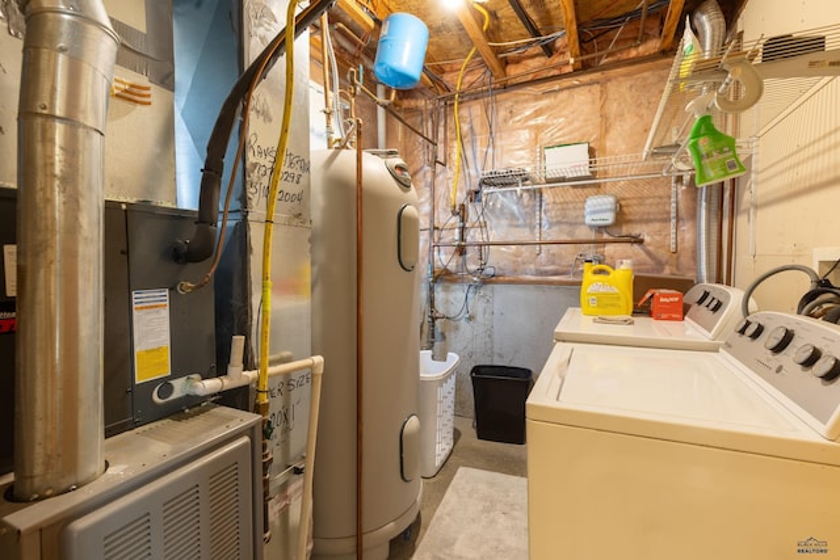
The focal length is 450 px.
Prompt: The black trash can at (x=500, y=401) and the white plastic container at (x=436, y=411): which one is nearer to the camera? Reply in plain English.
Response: The white plastic container sits closer.

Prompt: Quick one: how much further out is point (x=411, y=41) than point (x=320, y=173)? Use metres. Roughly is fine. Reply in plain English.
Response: About 0.4 meters.

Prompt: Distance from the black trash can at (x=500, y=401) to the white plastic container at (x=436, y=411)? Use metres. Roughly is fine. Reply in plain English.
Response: I get 0.5 meters.

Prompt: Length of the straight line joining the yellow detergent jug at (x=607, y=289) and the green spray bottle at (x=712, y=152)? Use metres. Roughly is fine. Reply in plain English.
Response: Looks like 0.6 meters.

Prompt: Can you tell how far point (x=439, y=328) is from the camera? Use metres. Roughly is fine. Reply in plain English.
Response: Roughly 2.7 meters.

